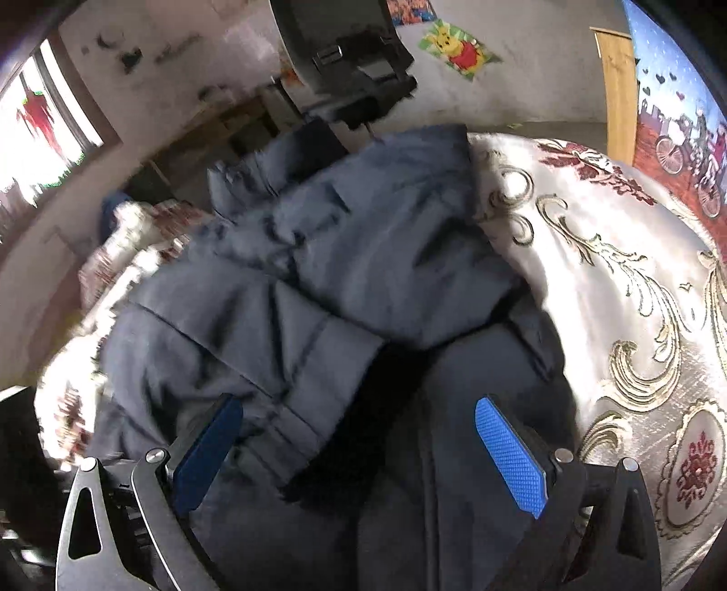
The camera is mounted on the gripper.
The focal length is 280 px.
I'd like to know the distance between the spot at pixel (260, 133) and the spot at pixel (536, 156). [m] Digits only. 1.869
Tell me how far into the scene the spot at pixel (536, 156) sits, measured from the camera. [m] Digits only. 0.208
Tell me the distance between the camera and the spot at pixel (129, 232). [m] Digits only. 0.515
How far is the spot at pixel (264, 179) from where the picture was taken? [m] Digits only. 0.321
which is deeper the spot at pixel (525, 169) or the spot at pixel (260, 133) spot at pixel (260, 133)
dist the spot at pixel (129, 232) to the spot at pixel (264, 179)? [m] Digits only. 0.511
which is nearer, the spot at pixel (172, 354) or the spot at pixel (563, 398) spot at pixel (563, 398)
How far from the spot at pixel (172, 354) is the spot at pixel (563, 398)? [m] Digits only. 0.265
